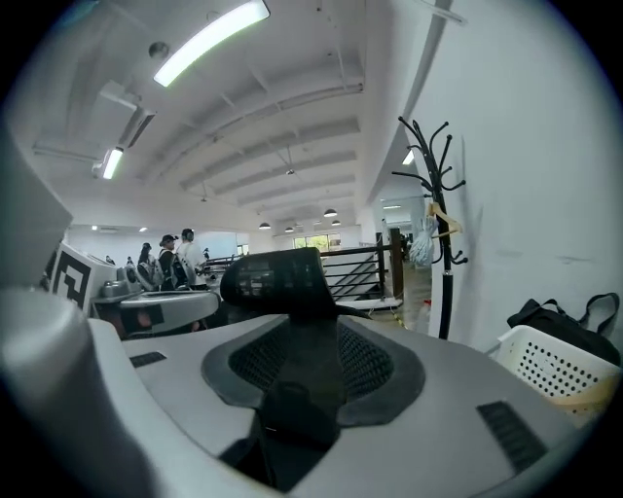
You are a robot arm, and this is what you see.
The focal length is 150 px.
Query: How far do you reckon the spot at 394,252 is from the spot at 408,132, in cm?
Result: About 176.1 centimetres.
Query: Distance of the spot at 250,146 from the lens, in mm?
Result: About 3318 millimetres.
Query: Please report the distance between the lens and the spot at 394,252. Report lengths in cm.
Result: About 226.2 centimetres.
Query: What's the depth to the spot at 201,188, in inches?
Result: About 177.7 inches.
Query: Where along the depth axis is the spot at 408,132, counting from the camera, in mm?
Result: About 1027 millimetres.
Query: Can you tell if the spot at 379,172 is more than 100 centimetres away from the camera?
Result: Yes.
